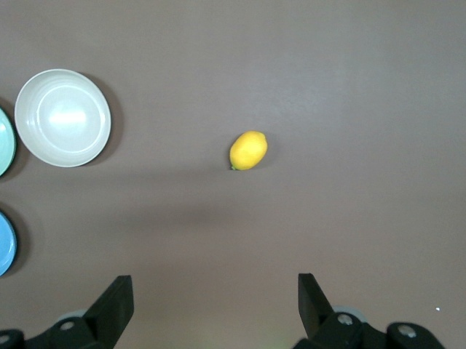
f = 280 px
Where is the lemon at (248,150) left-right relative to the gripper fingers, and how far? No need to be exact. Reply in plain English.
With respect to the gripper tips, the lateral displacement of the lemon at (248,150) is 4 centimeters to the right.
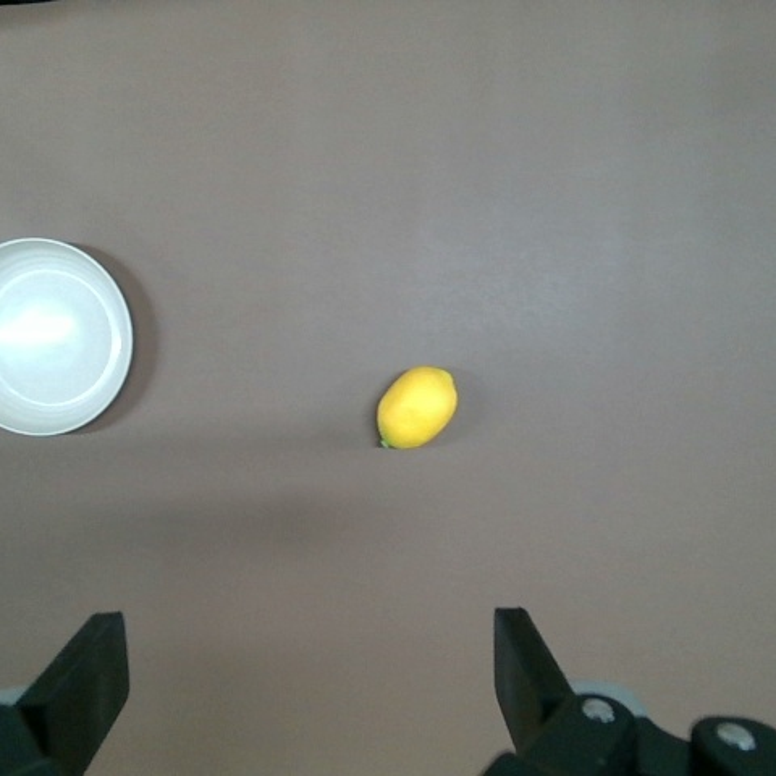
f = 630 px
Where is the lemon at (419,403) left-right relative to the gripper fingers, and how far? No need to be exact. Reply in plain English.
With respect to the gripper tips, the lateral displacement of the lemon at (419,403) is 8 centimeters to the right.
